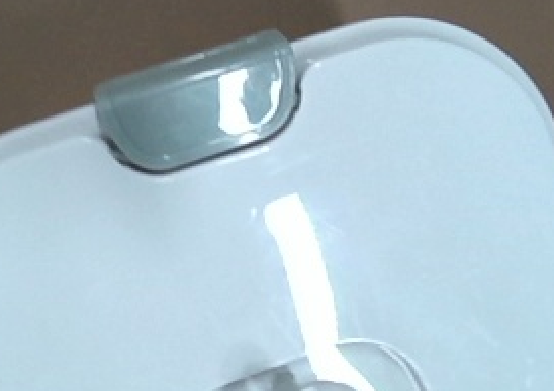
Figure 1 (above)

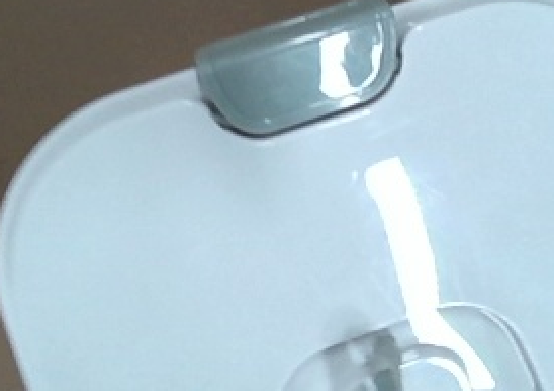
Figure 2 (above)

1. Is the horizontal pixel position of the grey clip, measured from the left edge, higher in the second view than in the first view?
yes
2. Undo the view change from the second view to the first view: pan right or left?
left
